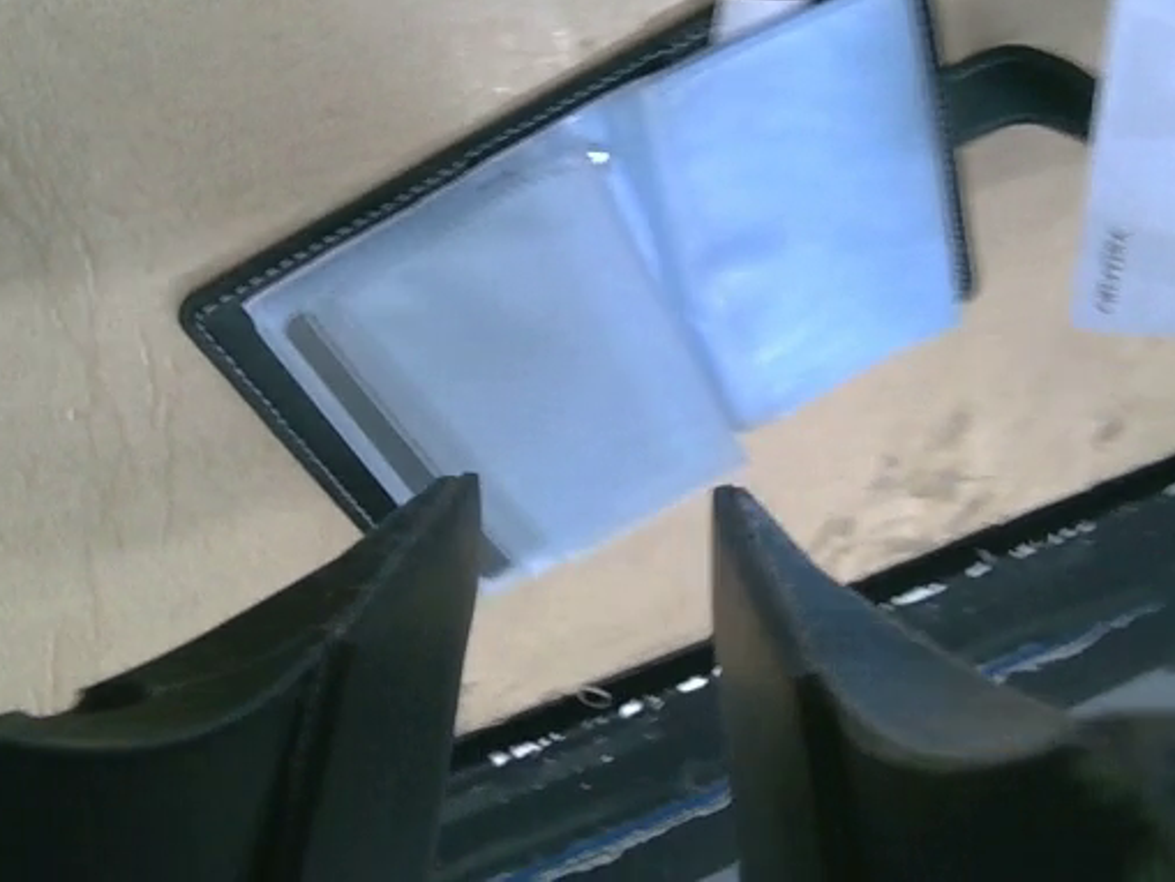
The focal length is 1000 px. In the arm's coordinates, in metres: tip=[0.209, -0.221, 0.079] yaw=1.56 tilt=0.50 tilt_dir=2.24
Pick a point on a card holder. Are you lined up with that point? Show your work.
Card holder: pixel (518, 329)
Where the gripper would land: (484, 318)
Offset right in the picture: about 0.007 m
Offset up in the picture: about -0.003 m
Picture right, in the arm's axes = (cos(yaw), sin(yaw)) = (cos(1.56), sin(1.56)) = (0.011, 1.000)
Picture up, in the arm's axes = (-sin(yaw), cos(yaw)) = (-1.000, 0.011)
Move = offset right * picture right + offset up * picture up = 0.007 * (0.011, 1.000) + (-0.003) * (-1.000, 0.011) = (0.003, 0.007) m
Goal = tip + move = (0.209, -0.221) + (0.003, 0.007) = (0.212, -0.214) m
Length of the move = sqrt(0.003^2 + 0.007^2) = 0.008 m
Lined up (within 0.02 m)? 0.008 < 0.02, so yes
